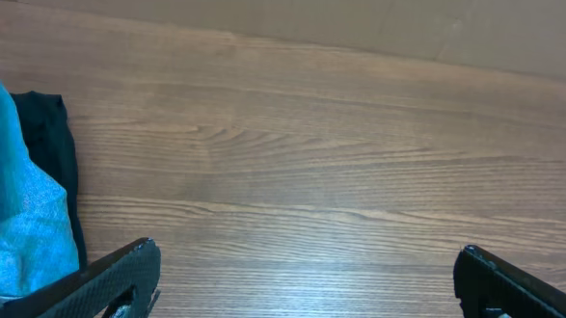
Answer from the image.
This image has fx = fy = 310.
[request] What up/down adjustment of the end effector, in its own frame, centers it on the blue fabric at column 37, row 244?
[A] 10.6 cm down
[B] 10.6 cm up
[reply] A
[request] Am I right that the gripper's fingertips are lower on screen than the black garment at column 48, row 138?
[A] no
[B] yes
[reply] B
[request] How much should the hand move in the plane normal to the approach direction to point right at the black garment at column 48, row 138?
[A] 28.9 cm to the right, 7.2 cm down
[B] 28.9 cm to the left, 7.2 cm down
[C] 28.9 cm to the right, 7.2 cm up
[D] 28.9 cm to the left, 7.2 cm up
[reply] B
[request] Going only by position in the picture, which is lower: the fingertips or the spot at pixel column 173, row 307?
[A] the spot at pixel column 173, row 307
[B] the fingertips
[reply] A
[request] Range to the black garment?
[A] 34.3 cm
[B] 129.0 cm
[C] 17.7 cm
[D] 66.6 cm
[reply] A
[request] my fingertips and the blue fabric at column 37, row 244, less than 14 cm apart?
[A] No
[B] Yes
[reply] A
